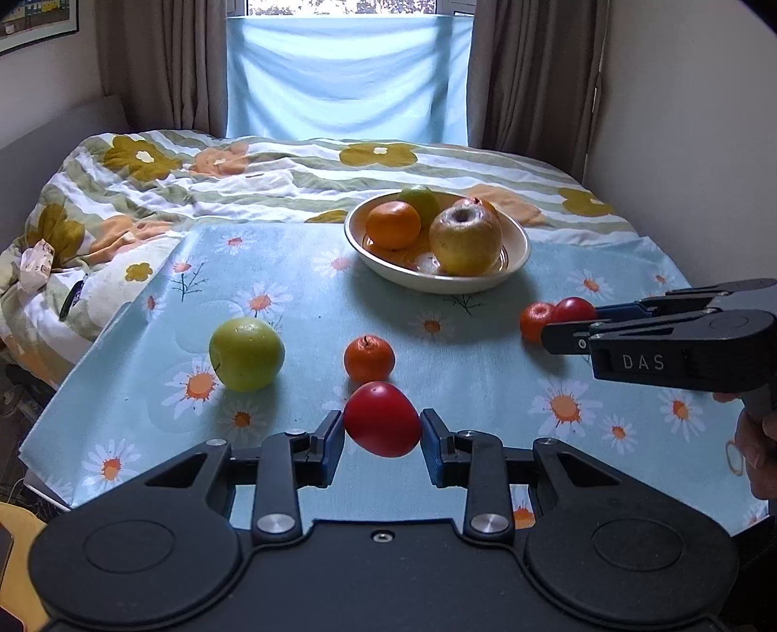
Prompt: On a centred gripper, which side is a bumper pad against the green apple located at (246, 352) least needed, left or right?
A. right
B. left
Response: A

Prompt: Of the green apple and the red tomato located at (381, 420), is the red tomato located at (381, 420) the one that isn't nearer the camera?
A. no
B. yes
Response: A

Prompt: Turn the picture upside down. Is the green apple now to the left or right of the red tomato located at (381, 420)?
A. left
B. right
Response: B

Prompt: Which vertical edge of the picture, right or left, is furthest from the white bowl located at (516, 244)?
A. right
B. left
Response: B

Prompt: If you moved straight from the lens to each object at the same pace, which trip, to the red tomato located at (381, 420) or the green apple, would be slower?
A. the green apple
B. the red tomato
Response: A

